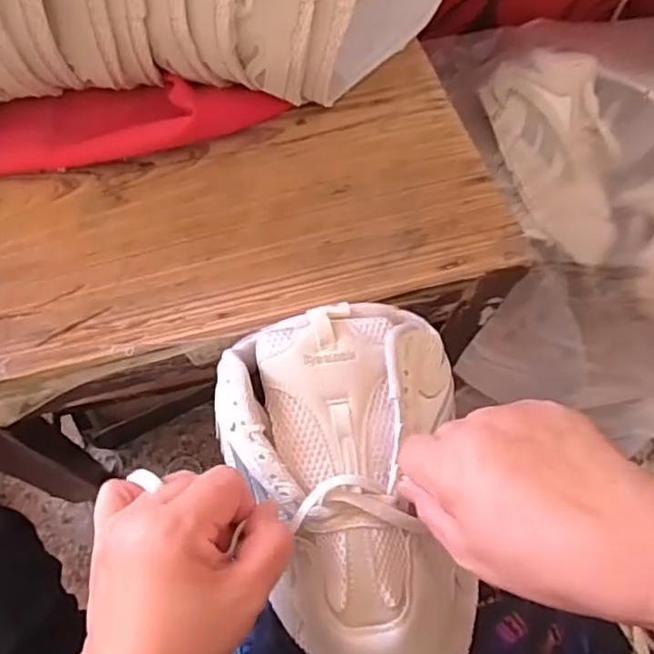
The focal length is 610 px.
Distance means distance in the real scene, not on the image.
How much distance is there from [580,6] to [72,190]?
2.292ft

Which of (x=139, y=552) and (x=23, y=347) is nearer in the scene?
(x=139, y=552)

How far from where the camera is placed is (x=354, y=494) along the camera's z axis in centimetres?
33.4

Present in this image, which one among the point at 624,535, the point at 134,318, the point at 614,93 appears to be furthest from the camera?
the point at 614,93

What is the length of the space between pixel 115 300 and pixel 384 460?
0.197m

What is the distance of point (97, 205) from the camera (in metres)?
0.412

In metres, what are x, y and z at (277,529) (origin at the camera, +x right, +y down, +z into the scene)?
(-0.026, 0.102, 0.302)

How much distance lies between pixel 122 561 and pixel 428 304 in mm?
263

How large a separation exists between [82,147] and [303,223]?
0.157m

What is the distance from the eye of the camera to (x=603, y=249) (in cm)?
56.2

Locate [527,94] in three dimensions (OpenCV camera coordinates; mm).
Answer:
(173, -204, 572)

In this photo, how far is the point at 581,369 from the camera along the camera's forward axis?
0.639 m

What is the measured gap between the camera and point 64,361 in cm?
36.6

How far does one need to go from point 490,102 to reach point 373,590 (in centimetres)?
45.3

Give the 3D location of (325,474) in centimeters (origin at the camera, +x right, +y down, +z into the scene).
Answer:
(-0.3, 8.2, 33.7)

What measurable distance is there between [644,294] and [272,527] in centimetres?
40.7

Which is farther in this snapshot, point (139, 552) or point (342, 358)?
point (342, 358)

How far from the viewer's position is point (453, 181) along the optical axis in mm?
445

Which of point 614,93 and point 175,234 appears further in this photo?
point 614,93

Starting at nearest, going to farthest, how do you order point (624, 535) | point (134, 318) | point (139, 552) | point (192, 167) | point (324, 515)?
point (624, 535) → point (139, 552) → point (324, 515) → point (134, 318) → point (192, 167)

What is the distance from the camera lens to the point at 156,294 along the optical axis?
39.3cm

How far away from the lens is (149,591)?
0.264m

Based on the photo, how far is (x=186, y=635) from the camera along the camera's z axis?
0.263m
